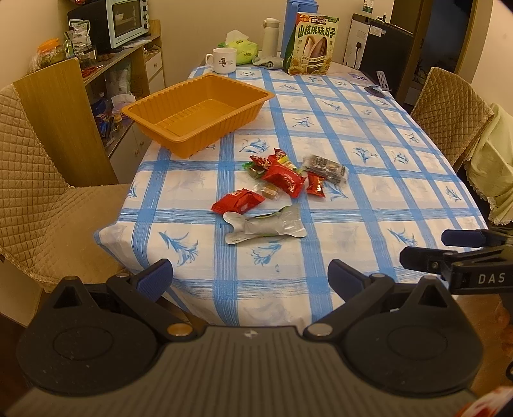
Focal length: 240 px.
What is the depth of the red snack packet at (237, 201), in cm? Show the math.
Physical span ≈ 6.1 cm
Endpoints: (218, 213), (254, 192)
Span in the image = √((254 − 218)² + (213 − 192)²) = 42 px
Distance from the camera = focal length × physical span / span in the image = 240 × 6.1 / 42 = 34.9 cm
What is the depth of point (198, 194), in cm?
37.6
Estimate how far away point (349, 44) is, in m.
1.18
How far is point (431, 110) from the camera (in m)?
0.89
